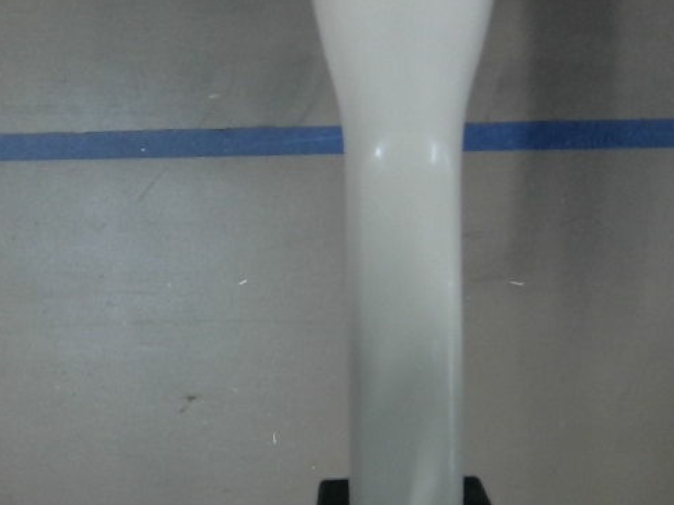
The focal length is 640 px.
the surface at (108, 229) depth value = 248mm
lens-to-surface at (174, 9) distance = 217mm
camera range to the surface at (529, 393) = 263mm
camera-to-surface at (563, 351) distance = 254mm
the surface at (271, 422) / the surface at (58, 375) distance = 93mm
